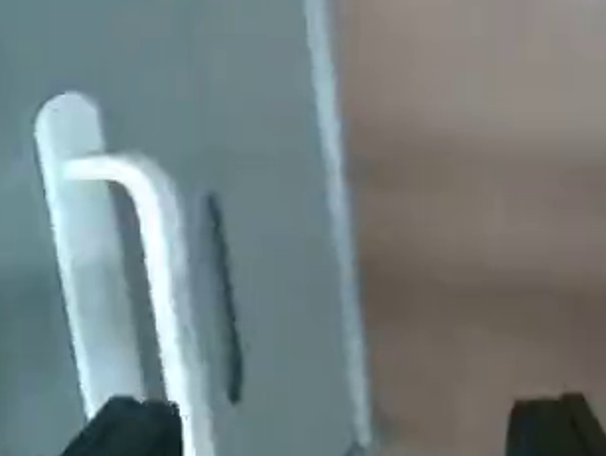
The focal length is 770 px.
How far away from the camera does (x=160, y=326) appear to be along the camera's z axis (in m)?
0.264

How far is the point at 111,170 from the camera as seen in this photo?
253 mm

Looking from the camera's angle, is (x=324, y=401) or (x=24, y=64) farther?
(x=324, y=401)

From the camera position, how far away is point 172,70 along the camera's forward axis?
1.058 ft

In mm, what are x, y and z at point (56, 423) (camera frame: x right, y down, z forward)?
(-77, 62, 259)

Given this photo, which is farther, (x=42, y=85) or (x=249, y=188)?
(x=249, y=188)

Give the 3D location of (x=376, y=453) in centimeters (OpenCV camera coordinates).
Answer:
(5.2, 15.7, 54.5)

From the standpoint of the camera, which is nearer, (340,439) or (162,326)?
(162,326)

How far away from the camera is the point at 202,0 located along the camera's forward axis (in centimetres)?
34.4

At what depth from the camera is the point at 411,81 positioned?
468 millimetres

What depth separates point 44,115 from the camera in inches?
9.83

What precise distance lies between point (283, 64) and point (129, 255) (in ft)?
0.603

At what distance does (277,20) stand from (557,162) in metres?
0.186

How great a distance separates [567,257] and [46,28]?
33.2 cm

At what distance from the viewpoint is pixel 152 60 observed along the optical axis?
1.011 ft

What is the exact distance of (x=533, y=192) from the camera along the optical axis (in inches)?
17.99

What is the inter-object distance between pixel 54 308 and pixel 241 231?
13.5 centimetres

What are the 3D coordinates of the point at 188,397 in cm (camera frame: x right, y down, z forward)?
(-3.8, 5.7, 27.1)

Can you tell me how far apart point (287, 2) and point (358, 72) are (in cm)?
7.1

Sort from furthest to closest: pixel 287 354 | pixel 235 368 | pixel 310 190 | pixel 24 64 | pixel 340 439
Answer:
pixel 340 439
pixel 310 190
pixel 287 354
pixel 235 368
pixel 24 64

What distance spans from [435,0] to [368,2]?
1.68 inches

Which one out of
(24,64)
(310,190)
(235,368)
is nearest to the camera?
(24,64)

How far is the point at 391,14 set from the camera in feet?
1.515
